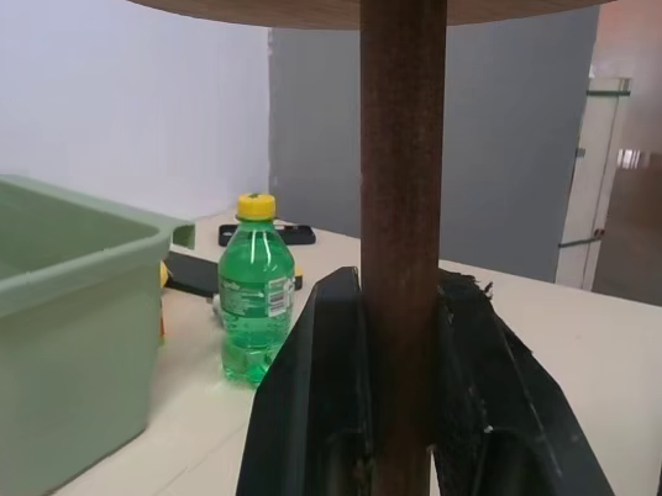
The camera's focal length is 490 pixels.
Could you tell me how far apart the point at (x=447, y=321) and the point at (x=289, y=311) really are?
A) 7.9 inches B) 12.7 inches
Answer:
B
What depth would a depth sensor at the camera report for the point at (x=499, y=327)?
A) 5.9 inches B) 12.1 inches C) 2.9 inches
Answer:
C
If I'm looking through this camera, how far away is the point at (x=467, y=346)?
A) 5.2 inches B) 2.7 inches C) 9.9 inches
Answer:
B
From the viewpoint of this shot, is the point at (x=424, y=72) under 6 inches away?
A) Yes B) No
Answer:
A
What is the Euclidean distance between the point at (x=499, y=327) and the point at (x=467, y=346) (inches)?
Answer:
0.3 inches.
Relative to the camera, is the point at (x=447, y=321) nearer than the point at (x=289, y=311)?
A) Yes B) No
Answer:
A
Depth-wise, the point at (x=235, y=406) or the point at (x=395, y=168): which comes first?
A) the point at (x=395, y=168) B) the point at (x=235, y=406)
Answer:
A
